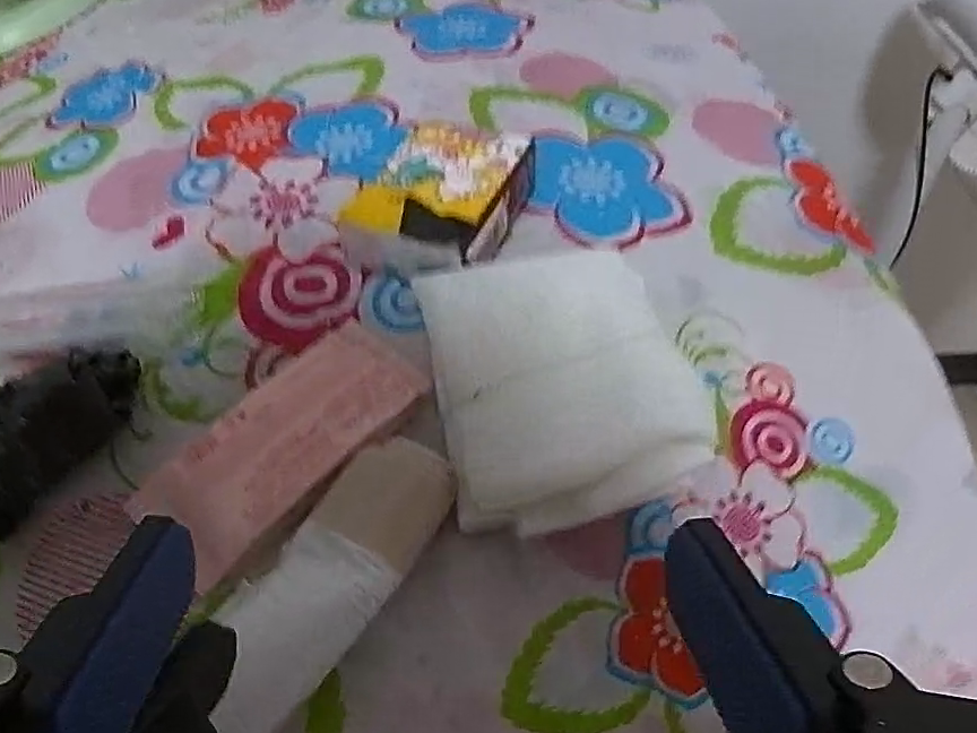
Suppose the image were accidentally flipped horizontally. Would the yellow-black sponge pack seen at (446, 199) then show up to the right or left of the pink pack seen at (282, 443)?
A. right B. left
B

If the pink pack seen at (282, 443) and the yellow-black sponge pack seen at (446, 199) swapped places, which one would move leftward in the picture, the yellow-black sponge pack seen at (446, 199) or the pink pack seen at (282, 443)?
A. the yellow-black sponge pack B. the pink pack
A

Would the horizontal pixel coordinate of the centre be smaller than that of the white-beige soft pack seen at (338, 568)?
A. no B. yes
A

